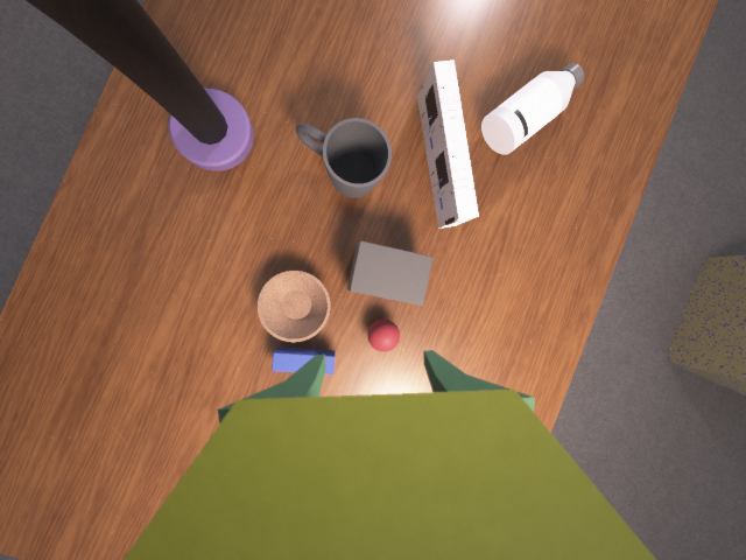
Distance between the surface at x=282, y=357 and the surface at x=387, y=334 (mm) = 123 millimeters
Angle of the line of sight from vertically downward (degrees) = 7°
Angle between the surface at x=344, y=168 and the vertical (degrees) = 90°
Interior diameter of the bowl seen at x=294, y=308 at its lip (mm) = 77 millimeters
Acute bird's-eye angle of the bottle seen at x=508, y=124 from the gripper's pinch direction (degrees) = 36°
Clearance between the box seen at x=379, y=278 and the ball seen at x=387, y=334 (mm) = 26 millimeters
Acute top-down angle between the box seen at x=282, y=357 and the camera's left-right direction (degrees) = 5°
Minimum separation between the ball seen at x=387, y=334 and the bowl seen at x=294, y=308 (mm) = 52 millimeters
